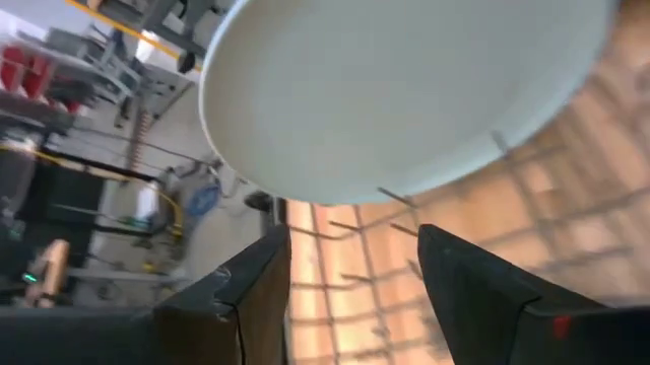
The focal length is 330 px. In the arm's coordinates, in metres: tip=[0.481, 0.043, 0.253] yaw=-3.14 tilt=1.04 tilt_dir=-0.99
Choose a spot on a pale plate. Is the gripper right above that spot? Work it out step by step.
Pale plate: pixel (407, 91)
Where the gripper would land: (541, 304)
Gap right in the image ~ -0.014 m
Gap up in the image ~ 0.127 m
Image right, in the arm's axes = (cos(yaw), sin(yaw)) = (cos(-3.14), sin(-3.14)) = (-1.000, -0.002)
Image up, in the arm's axes = (-sin(yaw), cos(yaw)) = (0.002, -1.000)
Move = gap right * image right + gap up * image up = -0.014 * (-1.000, -0.002) + 0.127 * (0.002, -1.000) = (0.014, -0.127) m
New position = tip + move = (0.481, 0.043) + (0.014, -0.127) = (0.495, -0.084) m
Length of the move = sqrt(0.014**2 + (-0.127)**2) = 0.128 m
Lined up (within 0.02 m)? 0.128 >= 0.02, so no
